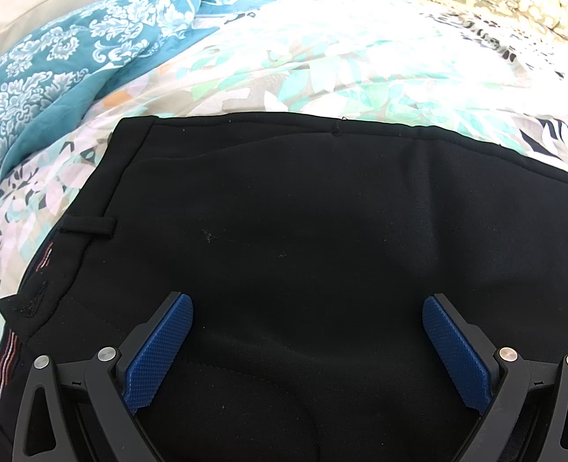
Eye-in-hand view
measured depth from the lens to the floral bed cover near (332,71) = 223 millimetres
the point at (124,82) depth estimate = 278 millimetres
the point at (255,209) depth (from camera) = 134 millimetres
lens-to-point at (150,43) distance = 291 millimetres
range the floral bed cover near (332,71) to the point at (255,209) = 175 millimetres
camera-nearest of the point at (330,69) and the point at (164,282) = the point at (164,282)
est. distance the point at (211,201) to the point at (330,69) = 182 millimetres
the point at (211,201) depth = 139 millimetres
